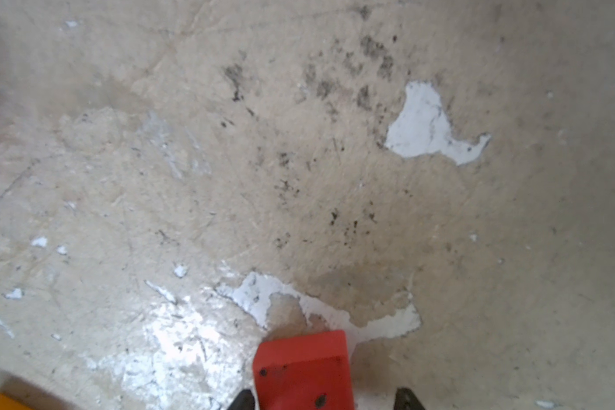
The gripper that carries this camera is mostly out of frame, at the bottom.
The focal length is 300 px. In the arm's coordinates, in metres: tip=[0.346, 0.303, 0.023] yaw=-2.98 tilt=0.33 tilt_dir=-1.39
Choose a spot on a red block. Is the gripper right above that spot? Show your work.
Red block: pixel (302, 367)
Spot straight below the gripper: (320, 408)
Error right in the picture ≈ -0.005 m
Error up in the picture ≈ 0.016 m
Picture right, in the arm's axes = (cos(yaw), sin(yaw)) = (cos(-2.98), sin(-2.98)) = (-0.987, -0.161)
Picture up, in the arm's axes = (-sin(yaw), cos(yaw)) = (0.161, -0.987)
Move = error right × picture right + error up × picture up = -0.005 × (-0.987, -0.161) + 0.016 × (0.161, -0.987) = (0.008, -0.015) m
New position = tip + move = (0.346, 0.303) + (0.008, -0.015) = (0.354, 0.288) m
Length of the move = √(0.008² + (-0.015)²) = 0.017 m
Lined up (within 0.02 m)? 0.017 < 0.02, so yes
